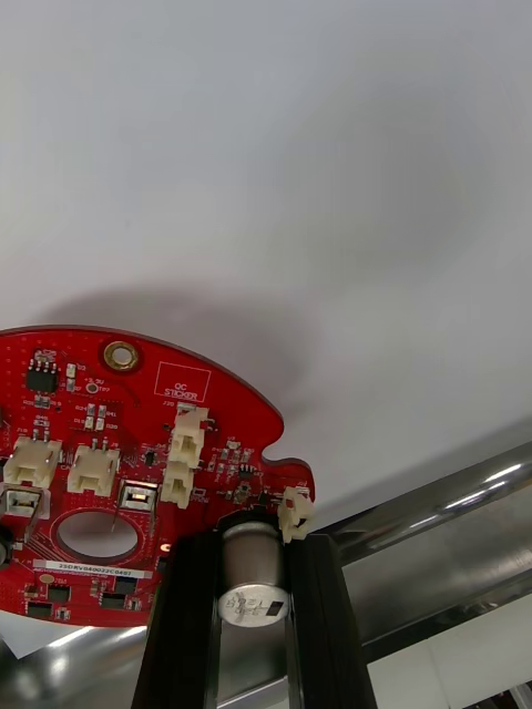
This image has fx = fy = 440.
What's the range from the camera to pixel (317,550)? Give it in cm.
9.6cm.
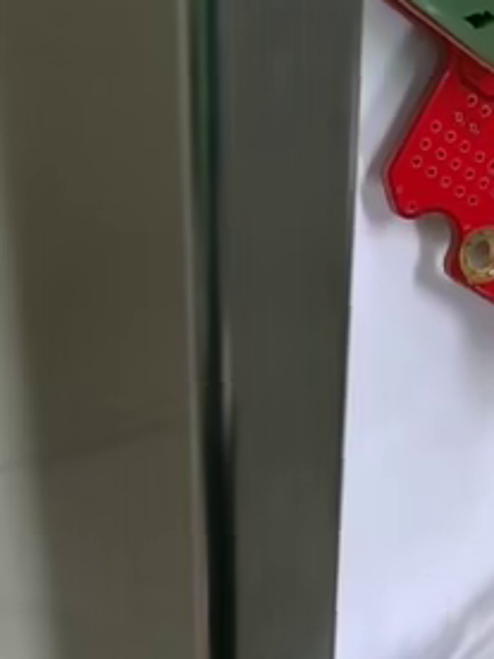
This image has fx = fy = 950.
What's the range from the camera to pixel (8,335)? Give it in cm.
9.7cm.
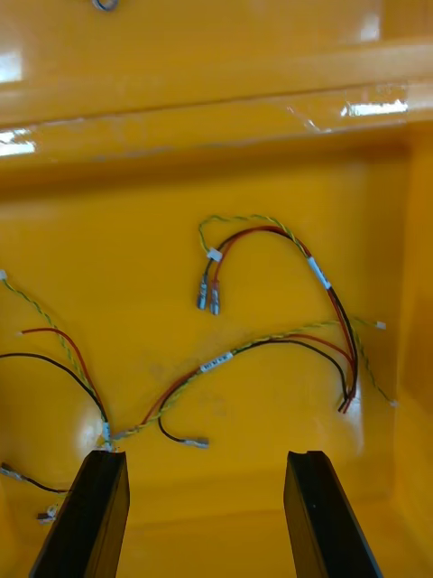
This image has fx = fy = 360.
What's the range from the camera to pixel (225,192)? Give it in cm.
20.9cm.
